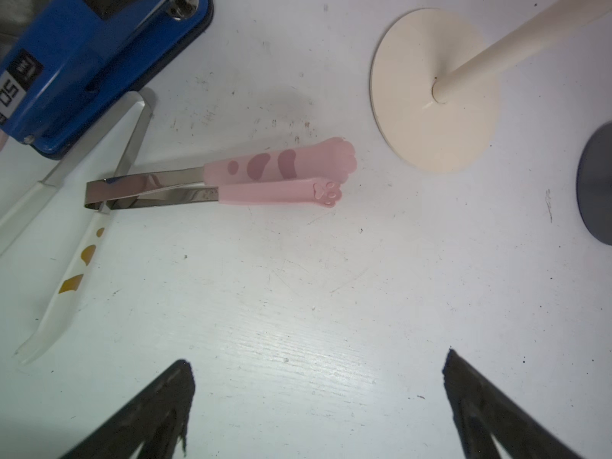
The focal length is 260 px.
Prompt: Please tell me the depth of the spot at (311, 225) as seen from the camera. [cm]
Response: 22.1 cm.

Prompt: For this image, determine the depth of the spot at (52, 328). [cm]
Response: 18.8 cm.

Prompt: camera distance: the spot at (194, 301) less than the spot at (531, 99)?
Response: Yes.

